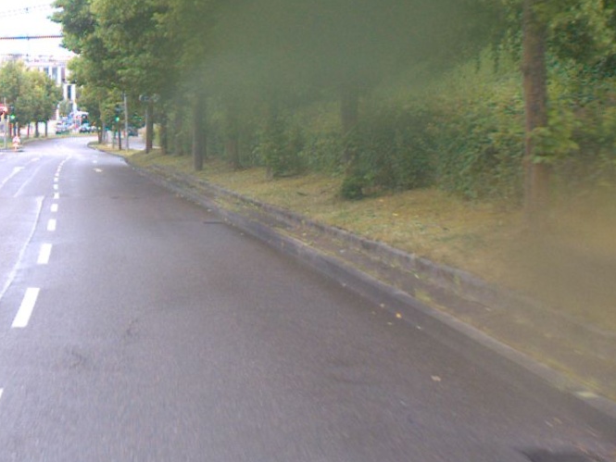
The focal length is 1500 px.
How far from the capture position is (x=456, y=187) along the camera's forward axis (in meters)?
20.8

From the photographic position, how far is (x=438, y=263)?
14.2m

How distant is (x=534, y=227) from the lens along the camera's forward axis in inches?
574

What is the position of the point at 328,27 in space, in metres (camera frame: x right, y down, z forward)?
(0.29, -2.81, 21.67)

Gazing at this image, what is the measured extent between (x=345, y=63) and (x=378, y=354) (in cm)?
1194

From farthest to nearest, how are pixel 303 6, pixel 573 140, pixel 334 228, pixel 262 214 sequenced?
1. pixel 262 214
2. pixel 303 6
3. pixel 334 228
4. pixel 573 140

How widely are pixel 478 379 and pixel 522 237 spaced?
493 cm

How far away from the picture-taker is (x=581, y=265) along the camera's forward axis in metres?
12.5

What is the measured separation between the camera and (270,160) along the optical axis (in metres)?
34.3

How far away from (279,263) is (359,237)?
103cm

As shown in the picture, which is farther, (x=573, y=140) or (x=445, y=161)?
(x=445, y=161)

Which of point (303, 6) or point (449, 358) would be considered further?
point (303, 6)

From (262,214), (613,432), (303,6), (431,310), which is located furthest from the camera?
(262,214)

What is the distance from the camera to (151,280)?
15.5 metres

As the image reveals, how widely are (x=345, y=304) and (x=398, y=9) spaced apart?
12.3 m

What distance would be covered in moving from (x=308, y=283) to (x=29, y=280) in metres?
2.92

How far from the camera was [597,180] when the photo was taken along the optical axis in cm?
1535

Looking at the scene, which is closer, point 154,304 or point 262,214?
point 154,304

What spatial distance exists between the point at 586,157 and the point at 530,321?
15.3 ft

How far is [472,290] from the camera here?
12928mm

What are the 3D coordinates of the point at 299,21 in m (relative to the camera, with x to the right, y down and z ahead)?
(-0.12, -2.83, 21.19)

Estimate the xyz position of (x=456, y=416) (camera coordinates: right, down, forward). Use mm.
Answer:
(813, 975, 8498)

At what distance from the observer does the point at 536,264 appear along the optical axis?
42.6 feet
